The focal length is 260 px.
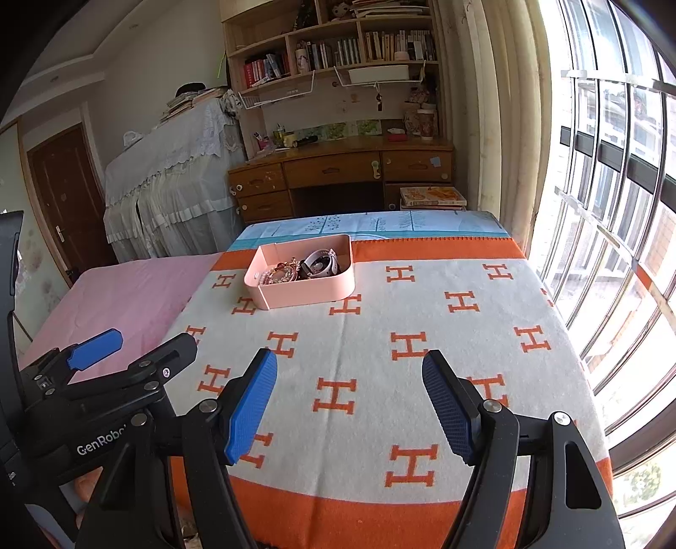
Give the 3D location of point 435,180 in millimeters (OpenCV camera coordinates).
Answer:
(411, -526, 1117)

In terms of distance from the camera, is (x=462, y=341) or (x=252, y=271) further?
(x=252, y=271)

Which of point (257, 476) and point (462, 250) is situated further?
point (462, 250)

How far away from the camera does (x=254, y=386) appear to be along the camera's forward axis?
0.281 feet

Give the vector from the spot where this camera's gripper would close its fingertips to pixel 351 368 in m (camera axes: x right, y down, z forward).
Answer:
(0.001, 0.058, 0.177)

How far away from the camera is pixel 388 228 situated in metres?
0.565

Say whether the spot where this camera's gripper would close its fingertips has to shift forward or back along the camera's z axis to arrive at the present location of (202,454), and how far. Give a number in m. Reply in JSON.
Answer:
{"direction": "back", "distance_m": 0.078}

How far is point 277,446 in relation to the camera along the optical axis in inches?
9.31

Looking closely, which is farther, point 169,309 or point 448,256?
point 169,309

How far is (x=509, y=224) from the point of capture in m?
0.552

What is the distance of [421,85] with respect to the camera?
3.706ft

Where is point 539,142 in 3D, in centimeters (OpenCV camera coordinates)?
(40.2, -31.3, 37.1)

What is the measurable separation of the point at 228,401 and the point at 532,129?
2.104ft

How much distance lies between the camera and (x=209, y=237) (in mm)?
1429

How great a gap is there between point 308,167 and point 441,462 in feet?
4.214

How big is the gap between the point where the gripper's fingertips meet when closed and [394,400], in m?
0.167

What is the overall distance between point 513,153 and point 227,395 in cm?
67.3

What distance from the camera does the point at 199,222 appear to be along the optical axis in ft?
4.492

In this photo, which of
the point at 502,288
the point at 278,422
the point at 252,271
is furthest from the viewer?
the point at 252,271

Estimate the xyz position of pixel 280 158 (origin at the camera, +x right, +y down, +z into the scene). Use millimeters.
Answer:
(-360, -694, 1199)

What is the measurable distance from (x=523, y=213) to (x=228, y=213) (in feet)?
4.960

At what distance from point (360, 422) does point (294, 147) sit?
5.252 ft

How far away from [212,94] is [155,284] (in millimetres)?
1219

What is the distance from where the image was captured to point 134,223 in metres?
1.415

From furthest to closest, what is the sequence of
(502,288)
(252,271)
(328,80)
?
(328,80)
(252,271)
(502,288)

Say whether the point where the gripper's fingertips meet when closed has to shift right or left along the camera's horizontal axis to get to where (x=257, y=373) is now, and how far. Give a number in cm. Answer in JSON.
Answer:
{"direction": "left", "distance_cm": 3.7}

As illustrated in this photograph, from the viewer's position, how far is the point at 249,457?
0.227 m
